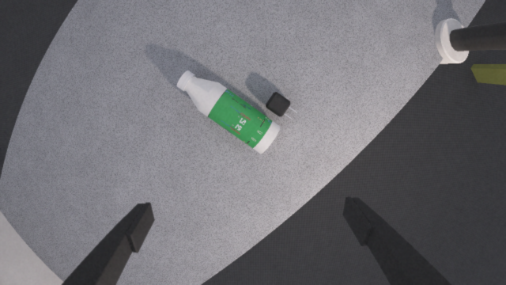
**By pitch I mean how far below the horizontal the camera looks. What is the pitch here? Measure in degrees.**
76

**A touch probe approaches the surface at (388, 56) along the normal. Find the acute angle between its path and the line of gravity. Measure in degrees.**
0

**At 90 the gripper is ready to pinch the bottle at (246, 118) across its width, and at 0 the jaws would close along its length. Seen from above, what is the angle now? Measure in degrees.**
37

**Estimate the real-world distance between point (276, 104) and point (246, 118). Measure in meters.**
0.053

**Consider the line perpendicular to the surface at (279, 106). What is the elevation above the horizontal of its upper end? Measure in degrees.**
89

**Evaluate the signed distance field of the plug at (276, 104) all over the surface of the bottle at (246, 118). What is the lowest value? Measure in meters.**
0.011

